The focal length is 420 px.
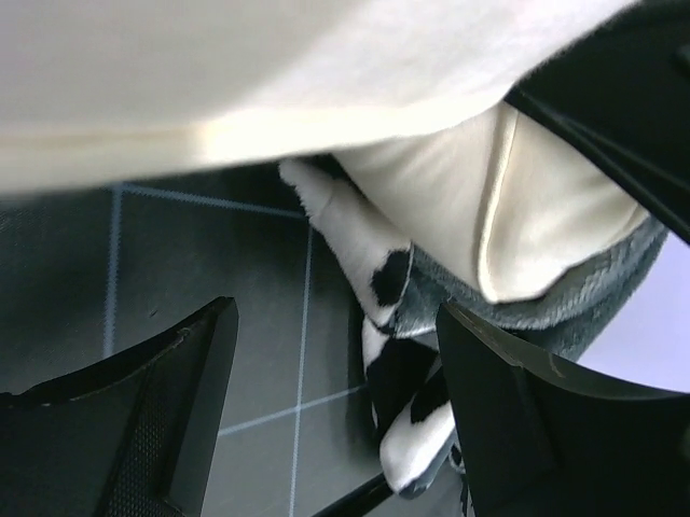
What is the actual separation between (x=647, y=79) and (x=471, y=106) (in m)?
0.03

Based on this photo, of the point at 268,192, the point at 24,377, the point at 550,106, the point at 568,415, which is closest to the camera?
the point at 568,415

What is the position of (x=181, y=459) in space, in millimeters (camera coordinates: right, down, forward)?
(-39, 47, 99)

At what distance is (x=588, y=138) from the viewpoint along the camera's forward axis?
9.2 cm

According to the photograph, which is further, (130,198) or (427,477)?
(427,477)

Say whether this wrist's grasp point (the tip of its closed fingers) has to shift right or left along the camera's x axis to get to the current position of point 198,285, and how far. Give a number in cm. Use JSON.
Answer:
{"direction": "left", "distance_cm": 6.1}

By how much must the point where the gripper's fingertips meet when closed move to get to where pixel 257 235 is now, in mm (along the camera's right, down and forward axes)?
(-40, -31, 58)

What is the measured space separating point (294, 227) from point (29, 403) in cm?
17.0

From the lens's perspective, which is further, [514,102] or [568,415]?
[514,102]

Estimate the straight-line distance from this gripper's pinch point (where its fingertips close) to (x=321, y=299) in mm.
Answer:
96

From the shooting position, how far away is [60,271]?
14.4 centimetres

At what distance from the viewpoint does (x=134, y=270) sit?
0.16m

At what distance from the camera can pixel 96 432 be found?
0.07 metres

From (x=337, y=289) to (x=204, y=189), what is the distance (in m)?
0.10

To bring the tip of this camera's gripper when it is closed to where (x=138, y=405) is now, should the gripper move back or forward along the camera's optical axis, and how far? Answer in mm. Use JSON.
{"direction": "back", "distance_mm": 71}

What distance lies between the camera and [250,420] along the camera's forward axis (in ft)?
0.69

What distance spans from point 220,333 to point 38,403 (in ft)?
0.23

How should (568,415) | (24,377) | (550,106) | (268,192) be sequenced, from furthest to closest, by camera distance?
(268,192)
(24,377)
(550,106)
(568,415)

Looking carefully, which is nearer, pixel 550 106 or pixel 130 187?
pixel 550 106

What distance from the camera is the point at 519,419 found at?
0.08 metres

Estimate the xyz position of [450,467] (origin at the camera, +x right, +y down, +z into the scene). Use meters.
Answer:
(0.096, 0.190, 0.386)

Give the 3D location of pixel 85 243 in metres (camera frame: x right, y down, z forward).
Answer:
(-0.093, -0.006, 0.149)

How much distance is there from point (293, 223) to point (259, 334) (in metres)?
0.06

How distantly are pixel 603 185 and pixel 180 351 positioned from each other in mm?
111

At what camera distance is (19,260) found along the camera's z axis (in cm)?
13.5

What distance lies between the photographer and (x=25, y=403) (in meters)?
0.06

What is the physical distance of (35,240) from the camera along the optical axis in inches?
5.43
